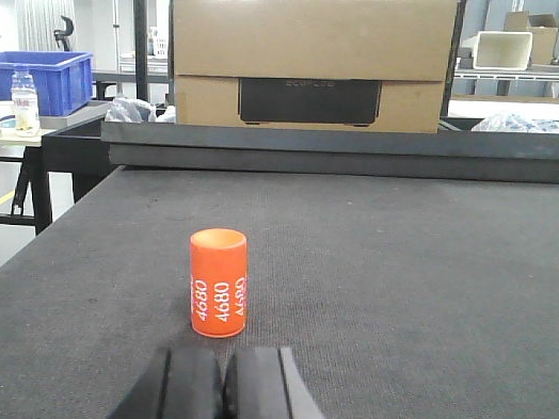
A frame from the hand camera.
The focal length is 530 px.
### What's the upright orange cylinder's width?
4.5 cm

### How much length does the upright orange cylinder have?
8.8 cm

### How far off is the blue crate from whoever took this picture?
160.5 cm

